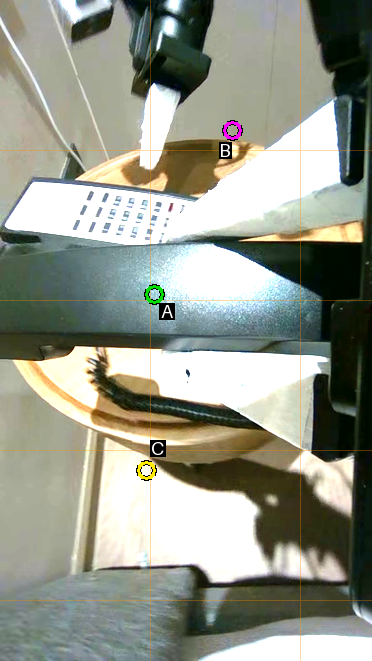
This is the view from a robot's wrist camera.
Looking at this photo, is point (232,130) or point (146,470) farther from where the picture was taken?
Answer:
point (232,130)
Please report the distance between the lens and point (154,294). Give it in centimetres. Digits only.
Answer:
10.0
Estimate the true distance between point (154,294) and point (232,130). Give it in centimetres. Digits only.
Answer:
110.9
